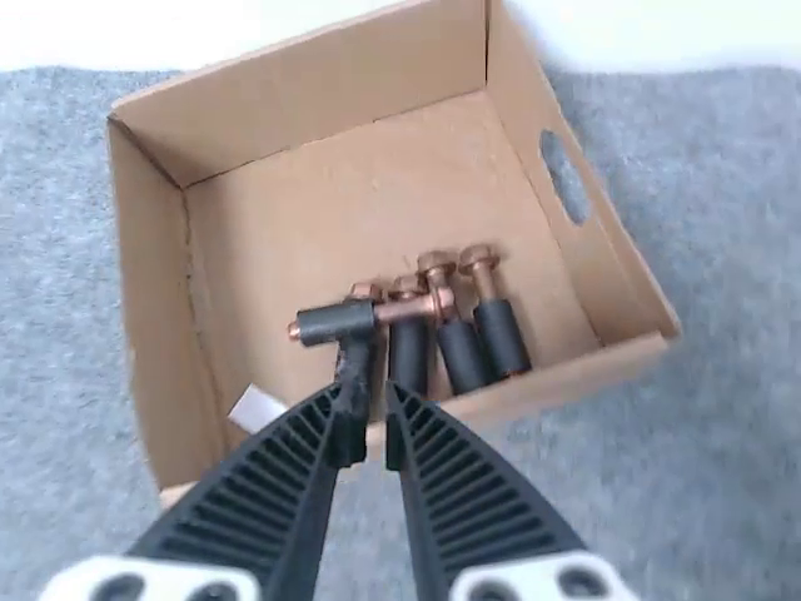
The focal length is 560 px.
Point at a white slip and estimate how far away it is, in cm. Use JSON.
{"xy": [254, 406], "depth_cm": 27.2}
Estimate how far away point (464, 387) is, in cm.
24.6
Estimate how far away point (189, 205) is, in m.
0.313
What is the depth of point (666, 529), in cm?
23.4
